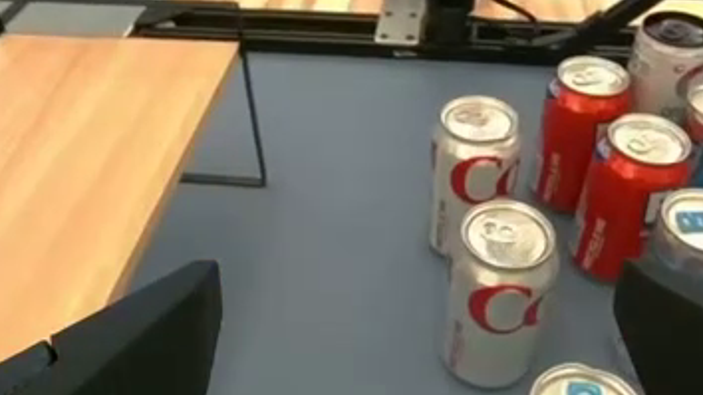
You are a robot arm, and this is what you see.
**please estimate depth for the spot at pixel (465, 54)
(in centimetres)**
73.9 centimetres.

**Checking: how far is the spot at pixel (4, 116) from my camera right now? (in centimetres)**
42.3 centimetres.

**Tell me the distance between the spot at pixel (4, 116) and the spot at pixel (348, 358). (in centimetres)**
28.5 centimetres.

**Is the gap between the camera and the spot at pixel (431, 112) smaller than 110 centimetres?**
Yes.

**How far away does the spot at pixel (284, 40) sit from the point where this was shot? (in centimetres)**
78.3 centimetres.

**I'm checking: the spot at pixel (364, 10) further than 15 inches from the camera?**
Yes.

